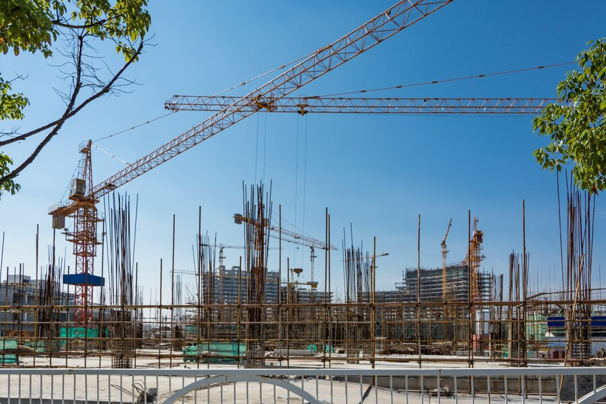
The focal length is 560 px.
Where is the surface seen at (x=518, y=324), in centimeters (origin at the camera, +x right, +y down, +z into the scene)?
(473, 269, 1224)

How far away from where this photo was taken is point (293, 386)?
516cm

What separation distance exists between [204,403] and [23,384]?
4.67 m

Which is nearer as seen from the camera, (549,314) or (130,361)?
(130,361)

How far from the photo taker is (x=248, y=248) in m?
15.0

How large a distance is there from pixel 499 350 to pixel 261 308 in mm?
10575

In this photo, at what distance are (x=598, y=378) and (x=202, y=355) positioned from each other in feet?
29.9

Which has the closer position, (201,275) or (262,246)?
(262,246)

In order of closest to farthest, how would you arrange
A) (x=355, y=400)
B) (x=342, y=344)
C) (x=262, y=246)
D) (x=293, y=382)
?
(x=355, y=400) < (x=293, y=382) < (x=262, y=246) < (x=342, y=344)

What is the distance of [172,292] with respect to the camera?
47.2 feet

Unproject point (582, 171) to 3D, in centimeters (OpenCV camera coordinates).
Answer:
(346, -38, 690)

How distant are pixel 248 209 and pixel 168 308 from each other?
14.3ft

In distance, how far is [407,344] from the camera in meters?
21.2

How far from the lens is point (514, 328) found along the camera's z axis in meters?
18.0

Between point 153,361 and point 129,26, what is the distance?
1308 centimetres

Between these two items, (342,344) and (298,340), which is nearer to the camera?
(298,340)

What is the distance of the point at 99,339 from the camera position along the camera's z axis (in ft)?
42.4

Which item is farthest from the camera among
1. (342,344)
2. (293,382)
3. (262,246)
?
(342,344)

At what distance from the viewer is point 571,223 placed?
11.4 m

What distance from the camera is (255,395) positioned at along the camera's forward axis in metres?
9.65

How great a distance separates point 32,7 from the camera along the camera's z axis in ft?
15.9

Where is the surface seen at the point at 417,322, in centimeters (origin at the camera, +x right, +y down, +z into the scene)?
(243, 254, 1180)

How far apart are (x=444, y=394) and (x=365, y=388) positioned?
5.40 ft
